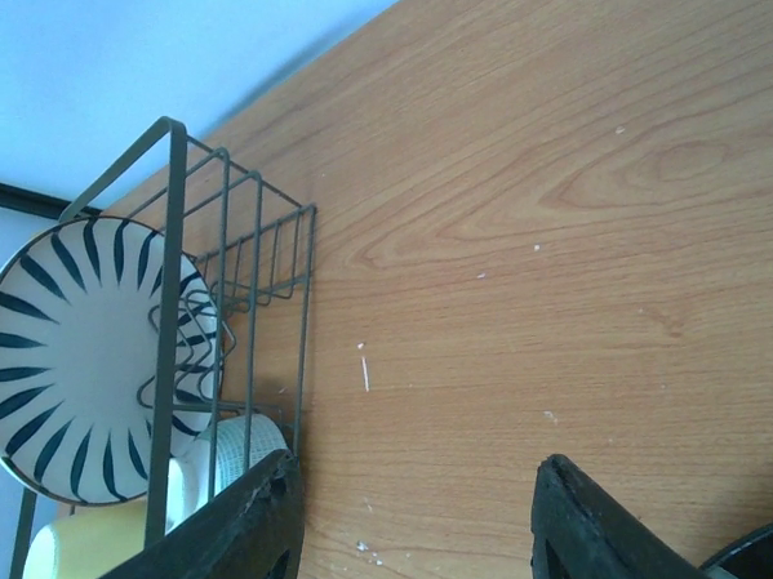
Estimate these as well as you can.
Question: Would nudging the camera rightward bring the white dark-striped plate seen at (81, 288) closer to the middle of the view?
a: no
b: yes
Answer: a

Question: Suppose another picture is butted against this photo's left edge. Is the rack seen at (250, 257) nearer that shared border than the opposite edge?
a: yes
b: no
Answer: a

